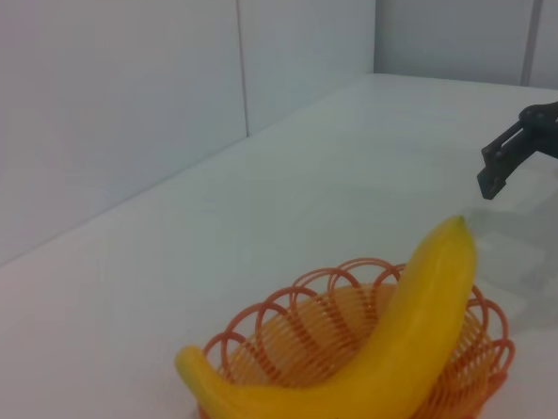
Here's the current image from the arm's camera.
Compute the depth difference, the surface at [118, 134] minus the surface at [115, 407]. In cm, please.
The surface at [118, 134] is more remote from the camera than the surface at [115, 407] by 20.3 cm.
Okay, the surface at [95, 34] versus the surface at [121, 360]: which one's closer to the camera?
Of the surface at [95, 34] and the surface at [121, 360], nearest the camera position is the surface at [121, 360].
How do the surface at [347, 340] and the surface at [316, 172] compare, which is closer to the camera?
Between the surface at [347, 340] and the surface at [316, 172], the one more in the foreground is the surface at [347, 340].
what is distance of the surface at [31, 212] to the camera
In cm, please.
The surface at [31, 212] has a depth from the camera of 46.8 cm.
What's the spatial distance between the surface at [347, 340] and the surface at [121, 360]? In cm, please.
As the crow flies, the surface at [347, 340] to the surface at [121, 360] is 14.1 cm.
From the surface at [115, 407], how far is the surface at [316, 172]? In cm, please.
The surface at [316, 172] lies at a distance from the surface at [115, 407] of about 34.2 cm.
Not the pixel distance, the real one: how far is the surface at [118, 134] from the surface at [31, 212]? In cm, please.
Measured in 3D, the distance from the surface at [118, 134] to the surface at [31, 212] is 10.6 cm.
